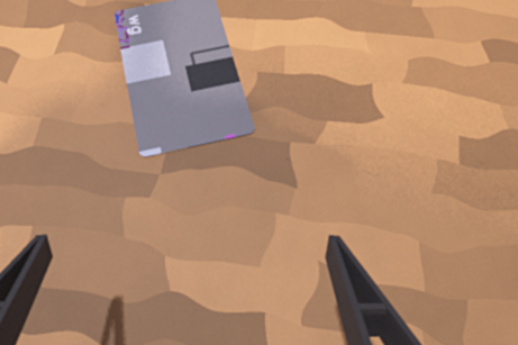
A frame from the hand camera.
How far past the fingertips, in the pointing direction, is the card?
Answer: 4.1 inches
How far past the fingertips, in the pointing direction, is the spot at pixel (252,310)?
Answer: 0.6 inches
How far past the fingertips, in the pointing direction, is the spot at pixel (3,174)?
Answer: 2.4 inches
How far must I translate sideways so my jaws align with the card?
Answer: Left by 0.4 inches
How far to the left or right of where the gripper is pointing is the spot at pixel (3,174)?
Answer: Left by 3.4 inches
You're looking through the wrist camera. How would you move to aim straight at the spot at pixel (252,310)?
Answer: Right by 0.9 inches; down by 2.0 inches
